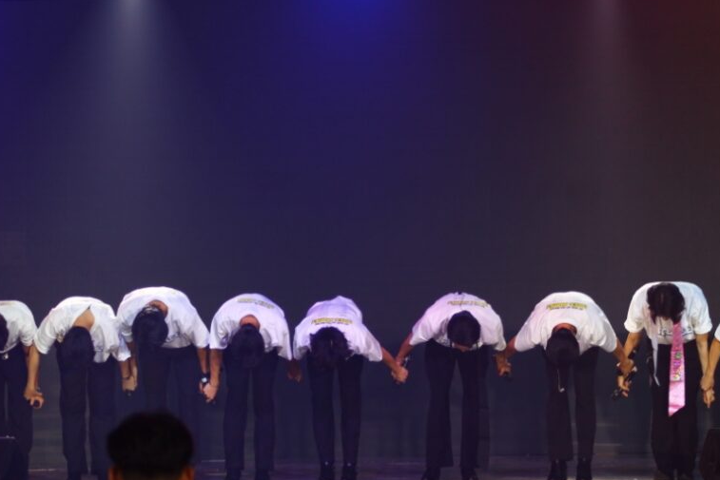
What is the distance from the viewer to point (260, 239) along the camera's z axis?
65.0ft

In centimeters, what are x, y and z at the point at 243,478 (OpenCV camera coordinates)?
(-77, 159, 1756)

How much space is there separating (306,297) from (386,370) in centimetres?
83

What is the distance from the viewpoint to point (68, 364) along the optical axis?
52.5ft

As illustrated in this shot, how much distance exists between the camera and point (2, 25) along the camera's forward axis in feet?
64.5

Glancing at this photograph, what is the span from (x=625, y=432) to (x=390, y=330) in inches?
75.8

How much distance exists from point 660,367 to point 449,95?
159 inches

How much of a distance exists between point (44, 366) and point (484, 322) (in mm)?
4975

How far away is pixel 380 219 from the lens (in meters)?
19.8

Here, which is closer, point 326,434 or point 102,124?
point 326,434

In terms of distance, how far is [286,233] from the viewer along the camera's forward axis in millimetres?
19816

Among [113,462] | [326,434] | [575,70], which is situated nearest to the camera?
[113,462]

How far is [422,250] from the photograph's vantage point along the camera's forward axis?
19745 mm

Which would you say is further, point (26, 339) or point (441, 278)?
point (441, 278)

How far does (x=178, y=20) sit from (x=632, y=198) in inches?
143

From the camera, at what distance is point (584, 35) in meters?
19.5

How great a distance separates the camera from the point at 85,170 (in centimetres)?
1980

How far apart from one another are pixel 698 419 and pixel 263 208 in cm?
362

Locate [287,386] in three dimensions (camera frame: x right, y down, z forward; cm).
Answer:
(-55, 110, 1988)

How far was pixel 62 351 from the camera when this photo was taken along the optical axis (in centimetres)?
1605

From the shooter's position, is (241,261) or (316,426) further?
(241,261)

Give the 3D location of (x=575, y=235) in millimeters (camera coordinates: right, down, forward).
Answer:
(1608, -35, 19616)

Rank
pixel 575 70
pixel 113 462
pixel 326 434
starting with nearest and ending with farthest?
pixel 113 462, pixel 326 434, pixel 575 70
